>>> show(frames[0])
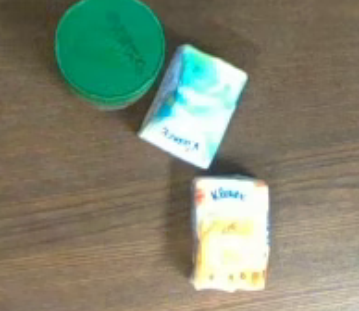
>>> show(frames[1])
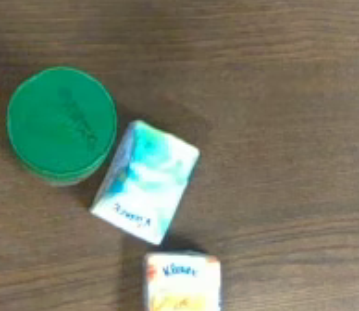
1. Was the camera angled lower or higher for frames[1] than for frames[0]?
Higher
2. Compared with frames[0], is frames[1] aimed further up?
Yes
